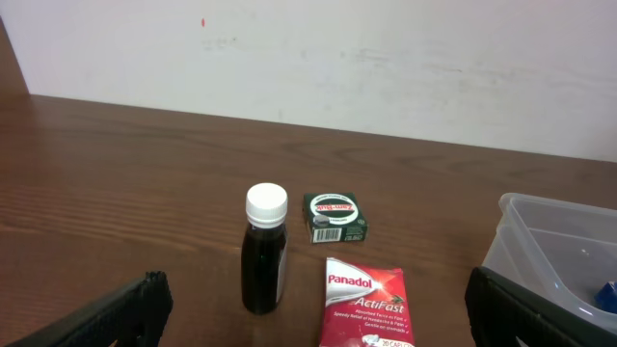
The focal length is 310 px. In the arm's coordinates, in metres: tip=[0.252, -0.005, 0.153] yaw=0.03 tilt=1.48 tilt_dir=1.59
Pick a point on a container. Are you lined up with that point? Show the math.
Container: pixel (553, 247)
Going straight down, the gripper lands: below the image
Error right in the image: about 0.263 m
Error up in the image: about 0.166 m
Image right, in the arm's axes = (cos(yaw), sin(yaw)) = (cos(0.03), sin(0.03)) = (1.000, 0.030)
Image up, in the arm's axes = (-sin(yaw), cos(yaw)) = (-0.030, 1.000)
Move = error right * image right + error up * image up = 0.263 * (1.000, 0.030) + 0.166 * (-0.030, 1.000) = (0.258, 0.174) m
New position = tip + move = (0.252, -0.005) + (0.258, 0.174) = (0.510, 0.169) m
Length of the move = sqrt(0.258^2 + 0.174^2) = 0.311 m
Lined up (within 0.02 m)? 0.311 >= 0.02, so no
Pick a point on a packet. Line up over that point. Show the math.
Packet: pixel (367, 322)
Going straight down, the gripper lands: below the image
Error right in the image: about 0.060 m
Error up in the image: about 0.078 m
Image right, in the arm's axes = (cos(yaw), sin(yaw)) = (cos(0.03), sin(0.03)) = (1.000, 0.030)
Image up, in the arm's axes = (-sin(yaw), cos(yaw)) = (-0.030, 1.000)
Move = error right * image right + error up * image up = 0.060 * (1.000, 0.030) + 0.078 * (-0.030, 1.000) = (0.058, 0.080) m
New position = tip + move = (0.252, -0.005) + (0.058, 0.080) = (0.310, 0.075) m
Length of the move = sqrt(0.058^2 + 0.080^2) = 0.099 m
Lined up to begin with (within 0.02 m)? 0.099 >= 0.02, so no
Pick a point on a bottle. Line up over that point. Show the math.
Bottle: pixel (264, 245)
Going straight down, the gripper lands: below the image
Error right in the image: about -0.022 m
Error up in the image: about 0.105 m
Image right, in the arm's axes = (cos(yaw), sin(yaw)) = (cos(0.03), sin(0.03)) = (1.000, 0.030)
Image up, in the arm's axes = (-sin(yaw), cos(yaw)) = (-0.030, 1.000)
Move = error right * image right + error up * image up = -0.022 * (1.000, 0.030) + 0.105 * (-0.030, 1.000) = (-0.025, 0.104) m
New position = tip + move = (0.252, -0.005) + (-0.025, 0.104) = (0.227, 0.099) m
Length of the move = sqrt((-0.025)^2 + 0.104^2) = 0.107 m
Lined up to begin with (within 0.02 m)? 0.107 >= 0.02, so no
